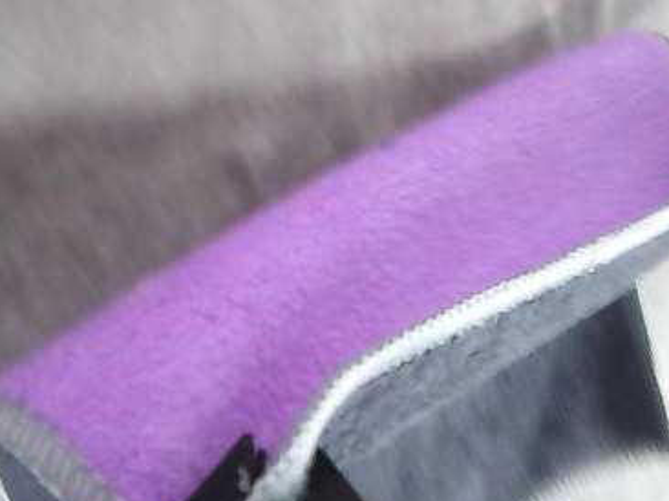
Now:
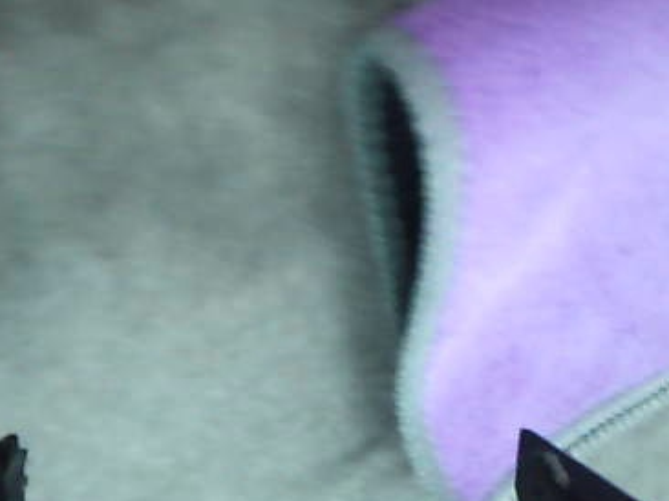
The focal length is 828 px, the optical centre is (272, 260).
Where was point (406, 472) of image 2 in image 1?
out of view
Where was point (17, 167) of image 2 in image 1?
out of view
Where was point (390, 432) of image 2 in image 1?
out of view
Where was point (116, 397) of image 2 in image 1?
out of view
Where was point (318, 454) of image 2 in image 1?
out of view
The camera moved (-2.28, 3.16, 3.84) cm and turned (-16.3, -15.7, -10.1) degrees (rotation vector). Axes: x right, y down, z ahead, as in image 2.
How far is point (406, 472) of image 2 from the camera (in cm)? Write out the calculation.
Match in image 1: out of view, so can't triangulate
Depth by eye ≈ 19.2 cm
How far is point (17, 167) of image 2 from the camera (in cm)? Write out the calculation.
Match in image 1: out of view, so can't triangulate
Depth by eye ≈ 12.0 cm
